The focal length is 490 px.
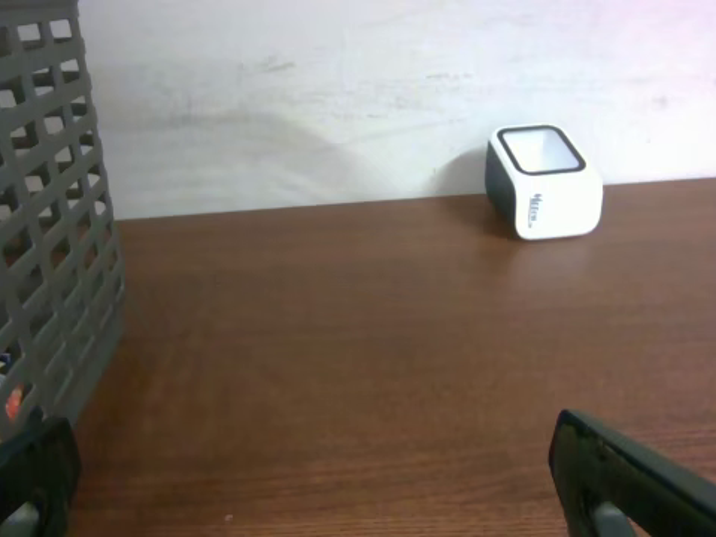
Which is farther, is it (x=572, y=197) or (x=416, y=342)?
(x=572, y=197)

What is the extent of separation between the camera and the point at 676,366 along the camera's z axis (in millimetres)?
360

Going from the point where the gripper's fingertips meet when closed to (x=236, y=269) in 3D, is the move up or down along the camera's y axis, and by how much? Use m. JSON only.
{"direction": "up", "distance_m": 0.033}

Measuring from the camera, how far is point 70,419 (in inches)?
11.58

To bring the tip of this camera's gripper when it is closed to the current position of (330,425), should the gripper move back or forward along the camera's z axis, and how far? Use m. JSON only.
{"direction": "forward", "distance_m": 0.224}

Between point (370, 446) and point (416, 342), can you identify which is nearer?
point (370, 446)

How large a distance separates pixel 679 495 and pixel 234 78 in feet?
1.888

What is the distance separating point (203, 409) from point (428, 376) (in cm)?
16.3

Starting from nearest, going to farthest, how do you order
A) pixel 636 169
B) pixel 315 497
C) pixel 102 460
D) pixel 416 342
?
pixel 315 497, pixel 102 460, pixel 416 342, pixel 636 169

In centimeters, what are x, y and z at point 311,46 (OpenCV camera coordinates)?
(-5.4, -25.0, 54.3)

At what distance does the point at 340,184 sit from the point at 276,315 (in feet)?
0.847

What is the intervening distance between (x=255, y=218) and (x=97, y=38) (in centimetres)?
26.9

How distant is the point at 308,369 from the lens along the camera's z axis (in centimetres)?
36.6

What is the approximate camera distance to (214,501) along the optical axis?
0.895ft

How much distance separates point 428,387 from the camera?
34.8 centimetres

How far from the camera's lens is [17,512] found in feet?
0.240

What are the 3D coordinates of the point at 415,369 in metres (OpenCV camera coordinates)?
(0.042, 0.075, 0.364)

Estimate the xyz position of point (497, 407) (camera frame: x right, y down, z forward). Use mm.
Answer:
(92, 93, 330)

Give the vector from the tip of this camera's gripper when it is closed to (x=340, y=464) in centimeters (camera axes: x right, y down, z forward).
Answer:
(-0.2, 8.5, 19.9)

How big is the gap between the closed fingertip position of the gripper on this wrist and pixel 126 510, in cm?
23.8

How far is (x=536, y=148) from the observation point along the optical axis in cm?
54.4

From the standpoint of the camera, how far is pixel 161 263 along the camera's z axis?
1.696 ft

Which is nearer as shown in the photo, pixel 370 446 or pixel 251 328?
pixel 370 446

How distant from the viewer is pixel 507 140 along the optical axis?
0.552 m

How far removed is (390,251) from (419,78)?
0.699 feet

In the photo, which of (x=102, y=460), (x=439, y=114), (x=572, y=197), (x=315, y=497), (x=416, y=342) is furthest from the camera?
(x=439, y=114)

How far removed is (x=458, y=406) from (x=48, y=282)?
0.268 metres
